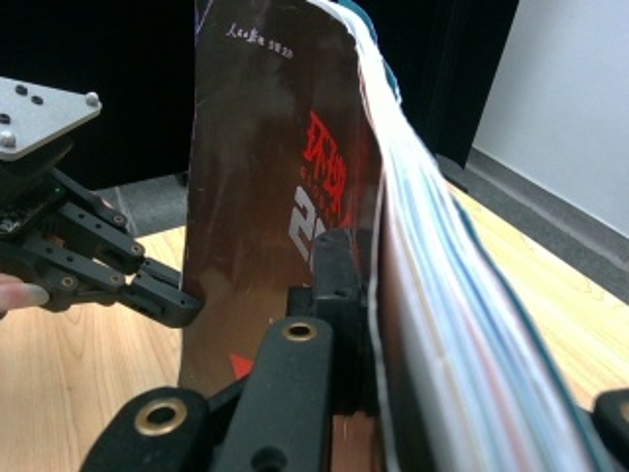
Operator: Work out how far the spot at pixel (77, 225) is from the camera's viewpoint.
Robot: ~0.8 ft
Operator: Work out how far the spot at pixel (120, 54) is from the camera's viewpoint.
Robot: ~3.9 ft
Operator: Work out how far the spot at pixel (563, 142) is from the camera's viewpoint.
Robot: ~4.8 ft
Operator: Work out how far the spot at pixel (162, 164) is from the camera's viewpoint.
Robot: ~4.8 ft
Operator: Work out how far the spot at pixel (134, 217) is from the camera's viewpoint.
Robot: ~4.8 ft
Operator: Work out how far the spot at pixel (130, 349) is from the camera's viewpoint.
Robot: ~1.2 ft
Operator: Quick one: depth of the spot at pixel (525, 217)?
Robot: ~5.0 ft
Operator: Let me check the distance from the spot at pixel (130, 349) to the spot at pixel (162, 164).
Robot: ~4.0 ft
